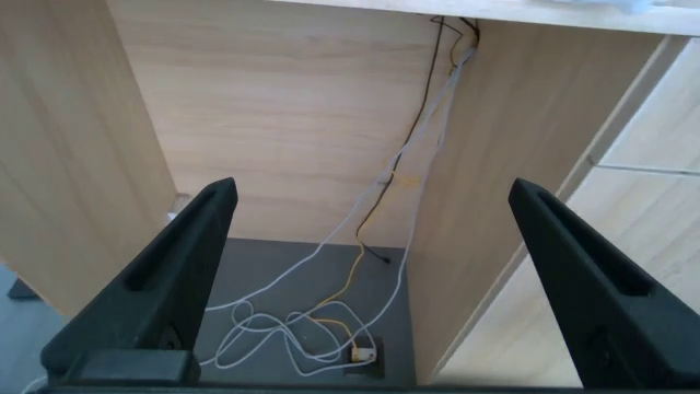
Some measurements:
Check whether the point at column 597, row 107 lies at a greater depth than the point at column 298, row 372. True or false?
false
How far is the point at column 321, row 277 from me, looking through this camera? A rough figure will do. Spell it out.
forty-eight inches
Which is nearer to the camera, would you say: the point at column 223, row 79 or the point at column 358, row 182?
the point at column 223, row 79
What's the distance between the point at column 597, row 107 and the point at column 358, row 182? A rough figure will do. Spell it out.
twenty-nine inches
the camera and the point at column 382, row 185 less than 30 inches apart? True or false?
false
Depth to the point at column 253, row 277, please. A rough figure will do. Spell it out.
forty-seven inches
